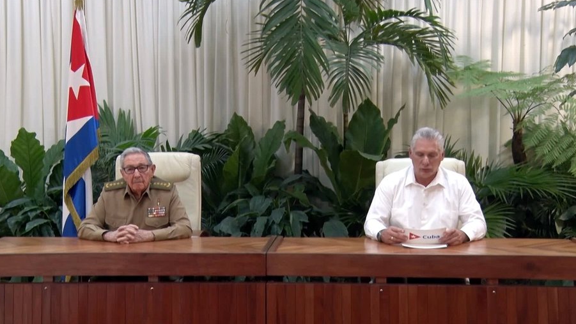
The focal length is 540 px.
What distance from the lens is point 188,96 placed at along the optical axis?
187 inches

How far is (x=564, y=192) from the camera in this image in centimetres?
392

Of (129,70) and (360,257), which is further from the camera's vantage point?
(129,70)

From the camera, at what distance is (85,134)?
3841 mm

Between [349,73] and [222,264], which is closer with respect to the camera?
[222,264]

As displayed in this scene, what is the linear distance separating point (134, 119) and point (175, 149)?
61cm

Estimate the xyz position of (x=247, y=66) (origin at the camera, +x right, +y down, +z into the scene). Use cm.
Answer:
(-35, -82, 466)

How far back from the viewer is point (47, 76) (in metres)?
4.76

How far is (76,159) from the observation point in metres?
3.81

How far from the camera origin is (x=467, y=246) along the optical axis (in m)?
2.32

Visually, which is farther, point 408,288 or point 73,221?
point 73,221

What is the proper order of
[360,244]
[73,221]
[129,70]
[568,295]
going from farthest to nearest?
[129,70], [73,221], [360,244], [568,295]

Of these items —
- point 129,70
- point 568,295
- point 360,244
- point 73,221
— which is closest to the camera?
point 568,295

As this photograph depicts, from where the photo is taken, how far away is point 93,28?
15.5ft

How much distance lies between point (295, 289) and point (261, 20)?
3.11 meters

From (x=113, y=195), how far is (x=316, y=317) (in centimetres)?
130

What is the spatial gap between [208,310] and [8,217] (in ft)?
8.91

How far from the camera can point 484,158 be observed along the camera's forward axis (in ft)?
14.9

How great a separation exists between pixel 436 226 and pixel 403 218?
17 centimetres

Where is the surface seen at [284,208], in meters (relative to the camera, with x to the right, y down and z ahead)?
(-0.02, 0.34, 3.98)

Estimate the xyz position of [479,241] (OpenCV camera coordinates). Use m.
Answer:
(0.88, 0.37, 2.48)

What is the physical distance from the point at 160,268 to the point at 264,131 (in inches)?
105

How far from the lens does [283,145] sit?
4637mm
